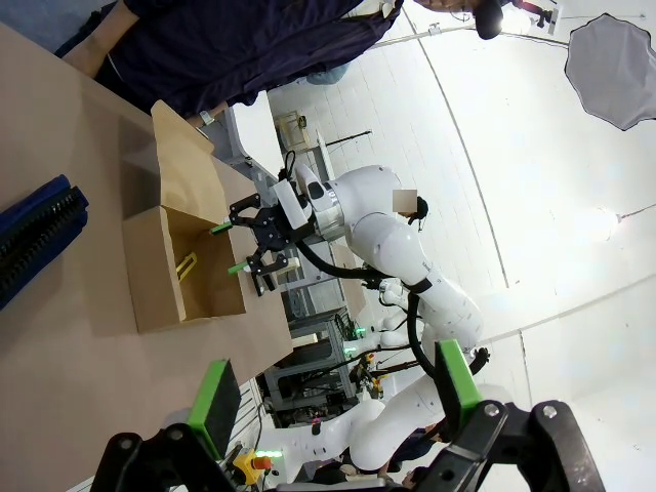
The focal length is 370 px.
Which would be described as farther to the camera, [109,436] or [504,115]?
[504,115]

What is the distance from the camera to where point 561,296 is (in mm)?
3670

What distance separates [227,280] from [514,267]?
3867 millimetres

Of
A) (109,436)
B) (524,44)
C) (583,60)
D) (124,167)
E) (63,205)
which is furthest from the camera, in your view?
(524,44)

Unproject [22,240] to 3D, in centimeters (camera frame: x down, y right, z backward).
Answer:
(-1.1, -29.9, -27.4)

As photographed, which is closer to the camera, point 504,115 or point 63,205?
point 63,205

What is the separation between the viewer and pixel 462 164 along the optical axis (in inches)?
160.12

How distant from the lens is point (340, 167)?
443.4cm

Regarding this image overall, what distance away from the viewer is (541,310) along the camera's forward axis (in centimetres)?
373.7

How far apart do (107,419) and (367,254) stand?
489 millimetres

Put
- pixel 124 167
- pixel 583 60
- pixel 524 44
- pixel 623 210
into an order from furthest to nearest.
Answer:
pixel 524 44, pixel 623 210, pixel 583 60, pixel 124 167

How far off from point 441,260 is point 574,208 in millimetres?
1753

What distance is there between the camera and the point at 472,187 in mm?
4027

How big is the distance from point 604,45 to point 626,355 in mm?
3822

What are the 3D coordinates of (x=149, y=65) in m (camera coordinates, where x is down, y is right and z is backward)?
(-0.370, -0.357, -0.612)

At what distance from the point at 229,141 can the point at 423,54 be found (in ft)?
13.250

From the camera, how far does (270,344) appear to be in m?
1.020

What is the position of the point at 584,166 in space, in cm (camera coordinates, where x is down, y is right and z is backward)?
(-102.1, 305.9, -363.3)

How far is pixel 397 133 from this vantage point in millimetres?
4284

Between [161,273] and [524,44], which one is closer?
[161,273]

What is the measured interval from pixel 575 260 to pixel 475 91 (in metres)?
2.364

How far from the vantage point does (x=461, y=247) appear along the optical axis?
403.2 cm

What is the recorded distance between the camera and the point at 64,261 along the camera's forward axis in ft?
1.300
